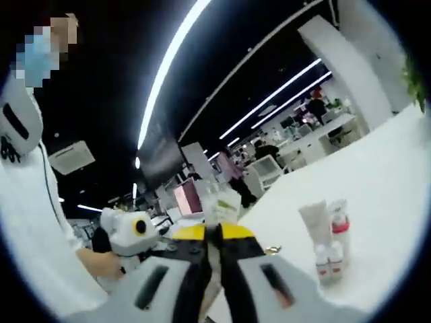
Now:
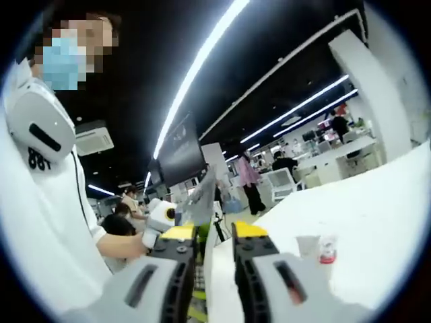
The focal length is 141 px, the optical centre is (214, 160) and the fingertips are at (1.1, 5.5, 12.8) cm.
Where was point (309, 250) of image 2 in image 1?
[318, 219]
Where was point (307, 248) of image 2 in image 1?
[314, 218]
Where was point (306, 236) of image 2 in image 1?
[311, 205]
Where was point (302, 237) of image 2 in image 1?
[306, 207]
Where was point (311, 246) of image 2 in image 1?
[319, 214]
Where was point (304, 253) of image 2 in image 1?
[311, 225]
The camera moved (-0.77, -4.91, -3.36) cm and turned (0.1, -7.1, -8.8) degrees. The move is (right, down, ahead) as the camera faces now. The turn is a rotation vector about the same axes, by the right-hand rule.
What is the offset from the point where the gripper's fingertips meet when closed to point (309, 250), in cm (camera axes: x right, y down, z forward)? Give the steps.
Same point in image 1: (318, 219)
Lens distortion: too large to triangulate
Depth by eye ≈ 20.3 cm
Right of the camera ≈ 20.3 cm
Down from the camera ≈ 19.2 cm
From the fingertips = (right, down, depth) - fingertips = (20.3, 19.2, 20.3) - (1.1, 5.5, 12.8) = (19.2, 13.7, 7.5) cm
Is that point where the fingertips would close? no
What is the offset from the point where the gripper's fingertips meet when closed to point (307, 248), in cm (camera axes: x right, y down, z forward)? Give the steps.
Same point in image 1: (314, 218)
Lens distortion: too large to triangulate
Depth by eye ≈ 20.8 cm
Right of the camera ≈ 19.9 cm
Down from the camera ≈ 18.8 cm
From the fingertips = (right, down, depth) - fingertips = (19.9, 18.8, 20.8) - (1.1, 5.5, 12.8) = (18.8, 13.3, 8.0) cm
Is that point where the fingertips would close? no
